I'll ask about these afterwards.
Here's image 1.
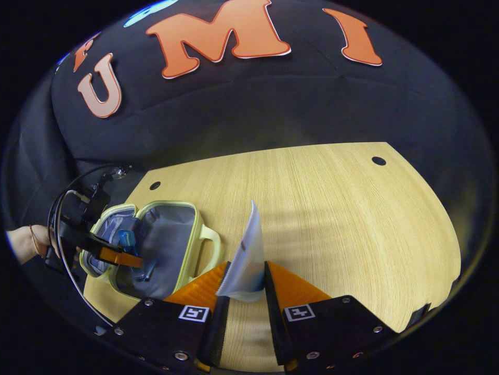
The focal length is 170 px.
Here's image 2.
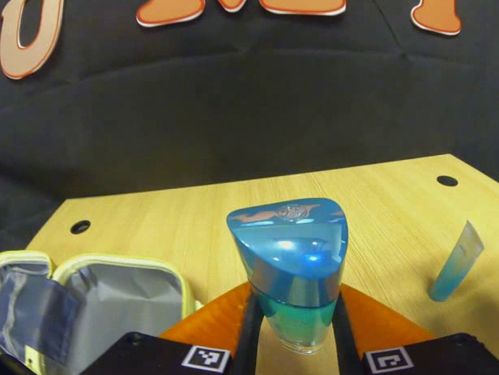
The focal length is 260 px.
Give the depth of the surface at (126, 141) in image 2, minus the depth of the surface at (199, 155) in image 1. -13.2 cm
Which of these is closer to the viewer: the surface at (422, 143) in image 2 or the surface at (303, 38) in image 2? The surface at (303, 38) in image 2
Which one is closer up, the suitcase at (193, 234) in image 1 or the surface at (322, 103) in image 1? The suitcase at (193, 234) in image 1
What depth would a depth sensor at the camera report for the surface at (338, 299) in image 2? 11.7 cm
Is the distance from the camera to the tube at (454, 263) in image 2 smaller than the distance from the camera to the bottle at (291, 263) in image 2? No
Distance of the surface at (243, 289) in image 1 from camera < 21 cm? Yes
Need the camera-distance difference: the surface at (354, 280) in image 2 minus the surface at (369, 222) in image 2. -10.1 cm
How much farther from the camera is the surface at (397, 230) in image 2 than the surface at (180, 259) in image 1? 5.8 cm
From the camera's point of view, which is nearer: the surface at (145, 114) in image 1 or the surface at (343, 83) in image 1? The surface at (343, 83) in image 1
